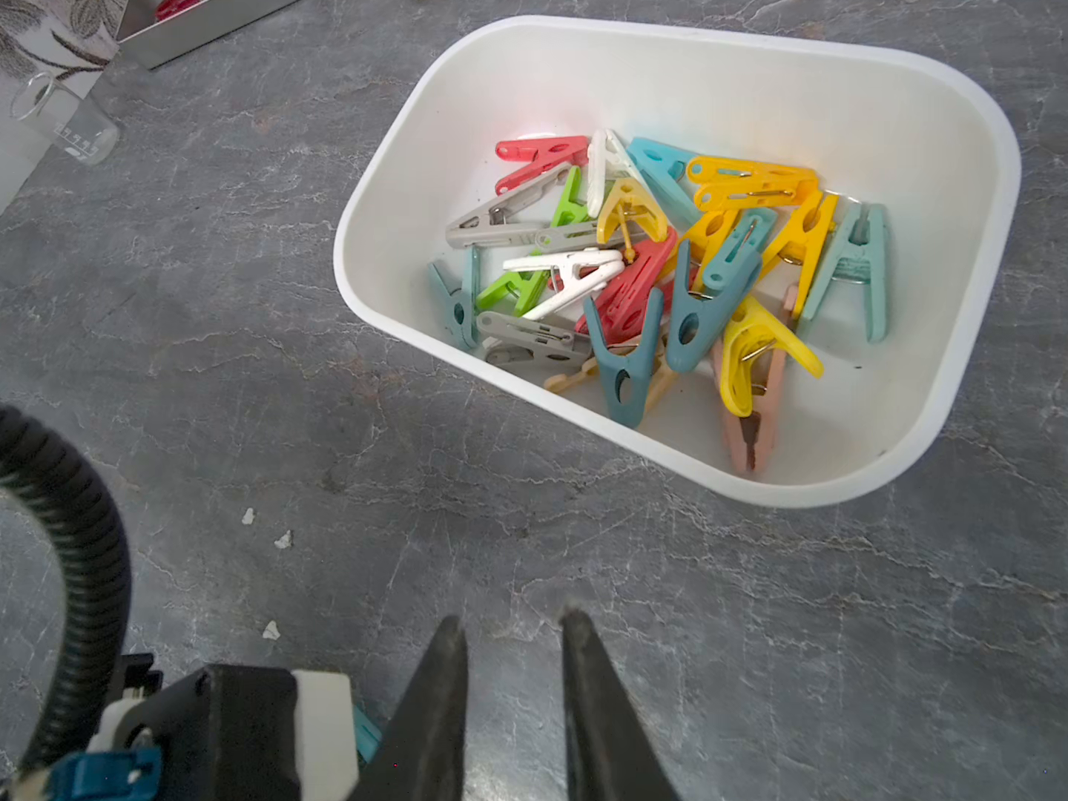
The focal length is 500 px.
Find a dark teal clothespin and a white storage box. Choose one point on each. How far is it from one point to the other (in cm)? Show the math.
Dark teal clothespin: pixel (733, 269), depth ≈ 21.2 cm
White storage box: pixel (905, 139), depth ≈ 19.4 cm
Gap in the image plane ≈ 7.3 cm
Depth gap = 21.2 - 19.4 = 1.8 cm
Distance = √(gap in the image plane² + depth gap²) = √(7.3² + 1.8²) = 7.5 cm
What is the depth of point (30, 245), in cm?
46.7
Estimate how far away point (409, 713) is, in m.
0.07
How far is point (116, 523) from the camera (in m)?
0.09
